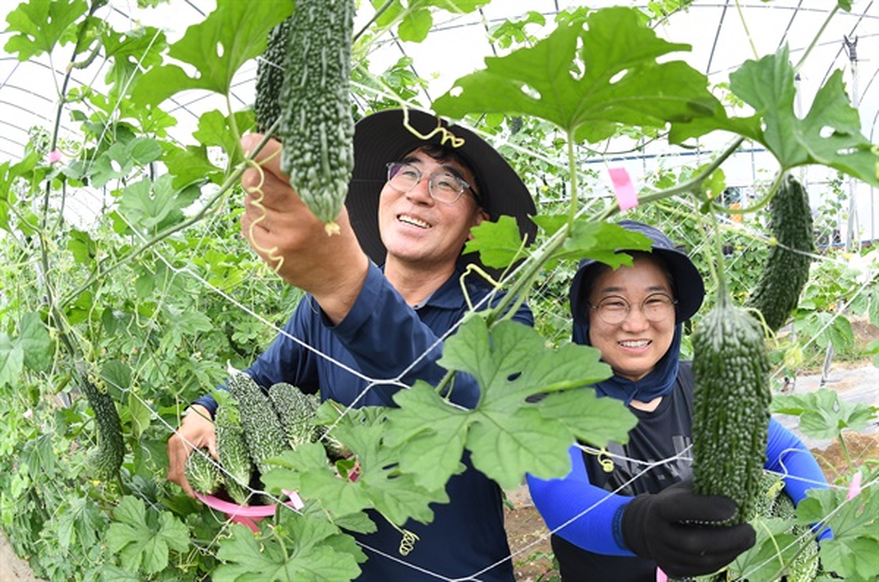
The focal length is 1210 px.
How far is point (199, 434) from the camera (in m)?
1.843
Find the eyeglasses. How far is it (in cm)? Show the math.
Pixel: (623, 307)
Edge pixels: (589, 308), (676, 304)
Span in pixels = sqrt((676 - 589)^2 + (308 - 304)^2) = 87 px
Physical span: about 13.6 cm
Distance from the camera = focal length * physical span / span in pixels = 1210 * 13.6 / 87 = 189.1 cm
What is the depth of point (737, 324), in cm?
129.2
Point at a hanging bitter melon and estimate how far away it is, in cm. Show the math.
Pixel: (728, 406)
Edge pixels: (725, 295), (734, 521)
Span in pixels = sqrt((734 - 725)^2 + (521 - 295)^2) = 226 px
Physical span: about 24.2 cm
Distance from the camera = focal length * physical span / span in pixels = 1210 * 24.2 / 226 = 129.6 cm
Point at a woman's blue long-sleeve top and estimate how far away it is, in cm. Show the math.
Pixel: (604, 503)
Edge pixels: (536, 506), (800, 441)
Span in pixels = sqrt((800 - 536)^2 + (506 - 441)^2) = 272 px
Physical span: about 39.3 cm
Distance from the camera = focal length * physical span / span in pixels = 1210 * 39.3 / 272 = 174.8 cm
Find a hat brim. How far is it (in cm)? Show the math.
Pixel: (403, 141)
Edge pixels: (355, 160), (529, 192)
Span in pixels = sqrt((529 - 355)^2 + (192 - 160)^2) = 177 px
Physical span: about 29.1 cm
Distance from the camera = focal length * physical span / span in pixels = 1210 * 29.1 / 177 = 198.9 cm
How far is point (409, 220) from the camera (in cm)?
193.1
